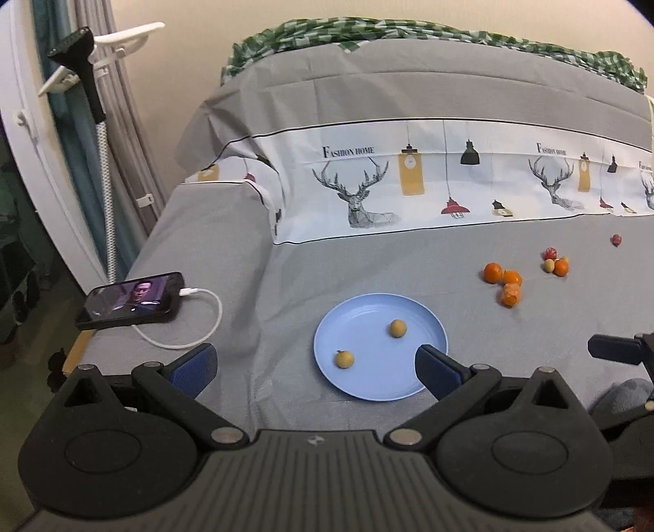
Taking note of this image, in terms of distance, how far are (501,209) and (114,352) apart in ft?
2.84

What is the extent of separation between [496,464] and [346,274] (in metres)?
0.54

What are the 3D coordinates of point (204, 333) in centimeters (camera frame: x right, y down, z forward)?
(-12.8, 6.7, 31.9)

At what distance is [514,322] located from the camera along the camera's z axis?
1.435 feet

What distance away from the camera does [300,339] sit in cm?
47.5

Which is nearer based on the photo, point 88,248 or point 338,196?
point 338,196

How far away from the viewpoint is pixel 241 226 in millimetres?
508

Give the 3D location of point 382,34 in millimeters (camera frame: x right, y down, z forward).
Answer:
(167, -620, 602)

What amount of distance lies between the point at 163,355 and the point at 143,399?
24.2cm

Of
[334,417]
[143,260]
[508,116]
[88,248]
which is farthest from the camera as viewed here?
[88,248]

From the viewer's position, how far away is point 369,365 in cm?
42.4

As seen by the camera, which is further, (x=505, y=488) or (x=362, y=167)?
(x=362, y=167)

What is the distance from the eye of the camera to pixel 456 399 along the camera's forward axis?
0.07 metres

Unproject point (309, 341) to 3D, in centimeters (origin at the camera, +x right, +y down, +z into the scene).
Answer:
(-1.5, 10.6, 46.9)

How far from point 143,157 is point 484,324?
108.4 centimetres

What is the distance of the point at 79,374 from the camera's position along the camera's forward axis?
7.4 centimetres

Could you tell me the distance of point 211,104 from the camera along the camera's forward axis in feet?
2.18

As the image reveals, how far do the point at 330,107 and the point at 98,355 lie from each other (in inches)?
27.25

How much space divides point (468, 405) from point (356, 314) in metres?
0.43

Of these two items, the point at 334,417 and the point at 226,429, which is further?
the point at 334,417

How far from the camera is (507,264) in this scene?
546mm

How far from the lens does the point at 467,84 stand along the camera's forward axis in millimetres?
601

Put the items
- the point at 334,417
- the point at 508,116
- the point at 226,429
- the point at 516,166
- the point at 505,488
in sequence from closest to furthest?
the point at 505,488, the point at 226,429, the point at 334,417, the point at 508,116, the point at 516,166
